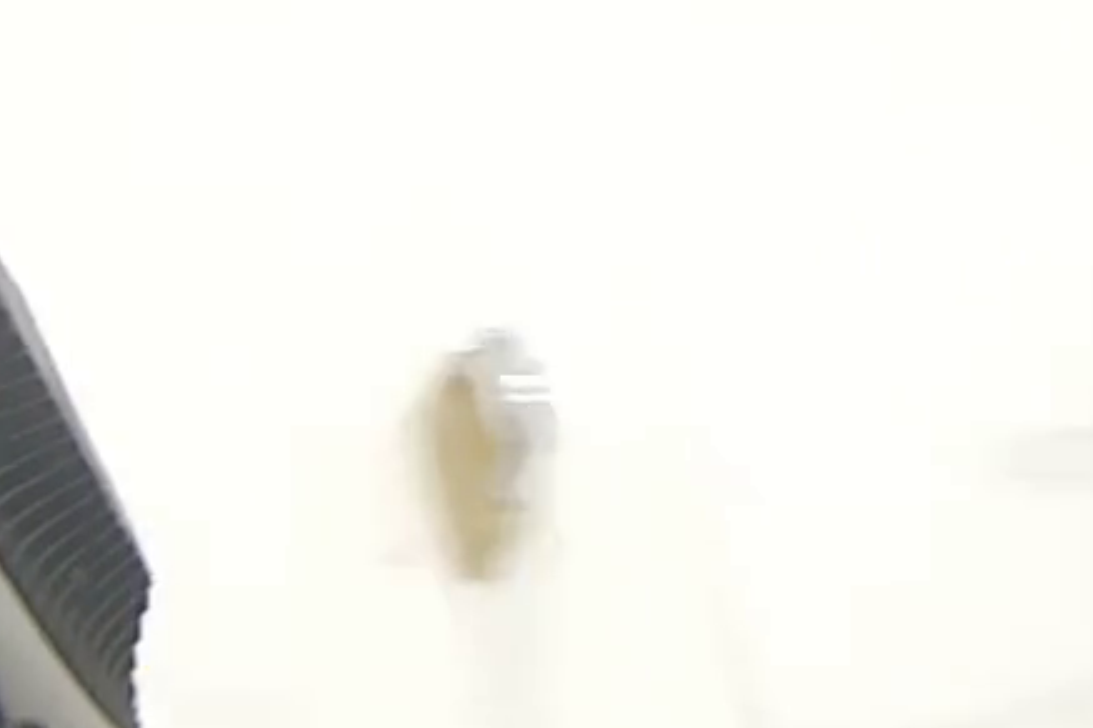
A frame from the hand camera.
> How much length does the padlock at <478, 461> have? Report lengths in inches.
About 2.4 in
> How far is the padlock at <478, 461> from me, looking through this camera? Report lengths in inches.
About 10.7 in
